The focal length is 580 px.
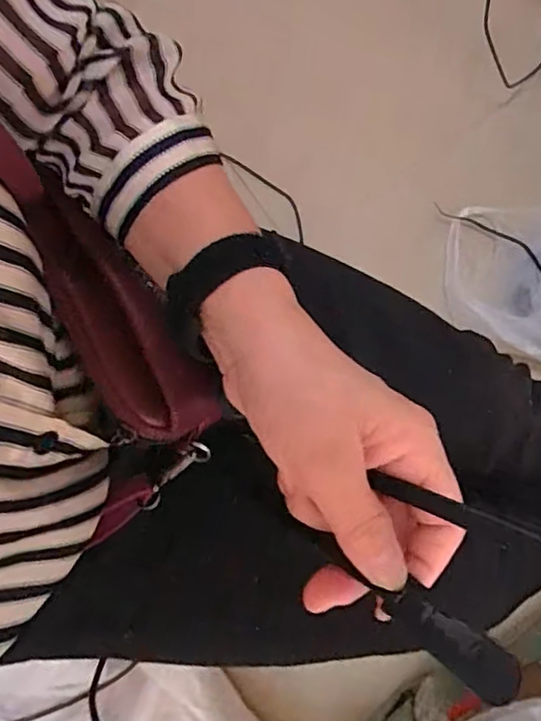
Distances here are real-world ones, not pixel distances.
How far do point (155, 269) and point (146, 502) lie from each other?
0.14 meters

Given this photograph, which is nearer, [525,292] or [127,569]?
[127,569]

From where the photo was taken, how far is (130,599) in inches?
18.07

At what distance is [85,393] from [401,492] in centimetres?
17.9

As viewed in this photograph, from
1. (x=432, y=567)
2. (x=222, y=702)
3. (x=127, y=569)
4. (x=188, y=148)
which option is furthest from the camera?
(x=222, y=702)

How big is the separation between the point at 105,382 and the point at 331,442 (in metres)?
0.14

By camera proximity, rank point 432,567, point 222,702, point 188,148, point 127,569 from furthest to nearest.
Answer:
point 222,702
point 127,569
point 188,148
point 432,567

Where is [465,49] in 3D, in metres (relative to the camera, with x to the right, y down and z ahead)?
(0.385, -0.618, 1.048)

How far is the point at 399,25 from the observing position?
3.558 ft

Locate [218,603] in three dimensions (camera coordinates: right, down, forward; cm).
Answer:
(-3.5, 17.5, 46.2)

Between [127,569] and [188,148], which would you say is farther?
[127,569]

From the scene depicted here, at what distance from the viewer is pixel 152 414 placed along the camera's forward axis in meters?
0.32

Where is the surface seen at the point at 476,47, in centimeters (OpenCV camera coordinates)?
(39.9, -61.2, 102.8)

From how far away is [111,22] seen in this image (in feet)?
0.93

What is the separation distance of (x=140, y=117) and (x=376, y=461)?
190 millimetres

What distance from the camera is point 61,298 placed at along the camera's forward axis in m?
0.31

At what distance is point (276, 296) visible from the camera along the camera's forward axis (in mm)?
253

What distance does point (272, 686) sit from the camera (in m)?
0.76

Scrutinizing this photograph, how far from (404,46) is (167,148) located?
106.1 cm

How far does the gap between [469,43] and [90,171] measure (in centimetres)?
103.3

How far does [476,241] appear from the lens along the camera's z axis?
2.573 ft

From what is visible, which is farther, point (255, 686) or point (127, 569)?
point (255, 686)

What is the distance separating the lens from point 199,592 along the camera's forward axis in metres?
0.47
